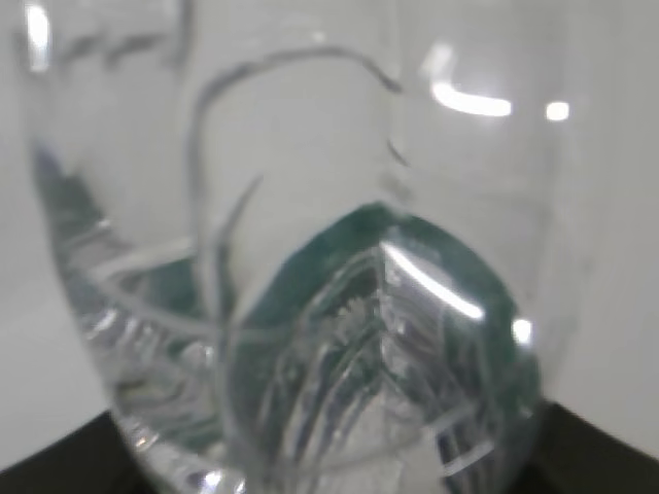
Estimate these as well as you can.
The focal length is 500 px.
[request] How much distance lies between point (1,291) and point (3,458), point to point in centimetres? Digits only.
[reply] 9
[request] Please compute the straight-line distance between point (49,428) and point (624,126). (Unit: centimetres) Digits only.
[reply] 37
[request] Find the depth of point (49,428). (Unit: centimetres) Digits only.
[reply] 28
